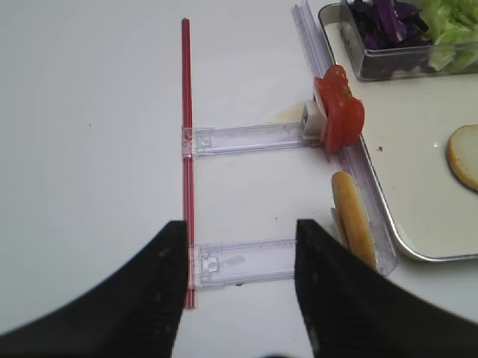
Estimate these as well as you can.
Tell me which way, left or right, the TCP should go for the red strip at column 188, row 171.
left

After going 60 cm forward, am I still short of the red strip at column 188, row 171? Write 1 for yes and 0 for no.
0

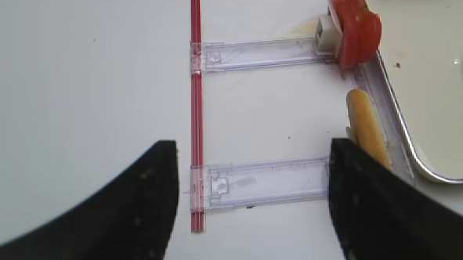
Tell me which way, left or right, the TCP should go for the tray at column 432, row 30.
right

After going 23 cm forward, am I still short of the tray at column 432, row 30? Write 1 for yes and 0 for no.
1

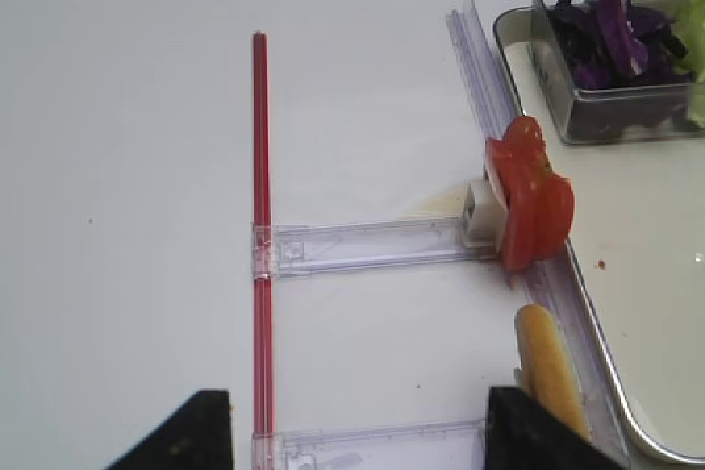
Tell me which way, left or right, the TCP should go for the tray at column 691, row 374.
right

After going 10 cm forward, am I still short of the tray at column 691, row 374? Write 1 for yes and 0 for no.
1

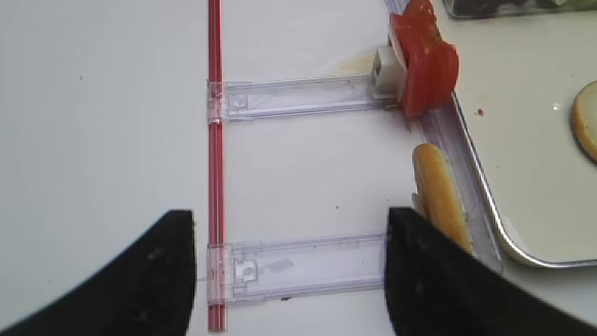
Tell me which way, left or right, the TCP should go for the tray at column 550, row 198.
right

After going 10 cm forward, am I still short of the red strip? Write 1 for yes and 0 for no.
1

